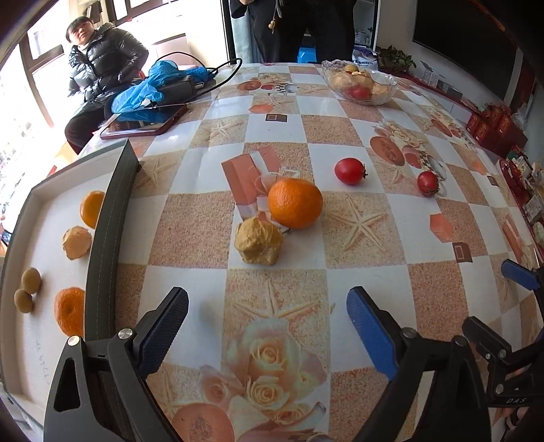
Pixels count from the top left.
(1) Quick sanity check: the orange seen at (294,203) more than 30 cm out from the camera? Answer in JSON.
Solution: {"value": false}
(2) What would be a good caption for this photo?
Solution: A gripper hovers over fruit on a patterned tablecloth.
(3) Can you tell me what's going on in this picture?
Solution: Black gripper fingers reach over a table with a patterned tablecloth, where fruit and small red items are laid out beside a white tray, with people in the background.
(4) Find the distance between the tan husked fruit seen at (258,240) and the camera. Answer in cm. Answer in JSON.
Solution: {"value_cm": 11.5}
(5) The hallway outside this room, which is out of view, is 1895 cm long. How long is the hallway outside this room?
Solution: The hallway is 1895 cm long.
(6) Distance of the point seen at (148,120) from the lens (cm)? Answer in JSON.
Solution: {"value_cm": 24.4}
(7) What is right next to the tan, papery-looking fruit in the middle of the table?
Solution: An orange is right next to it.
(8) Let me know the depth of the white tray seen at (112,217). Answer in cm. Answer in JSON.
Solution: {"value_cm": 13.8}
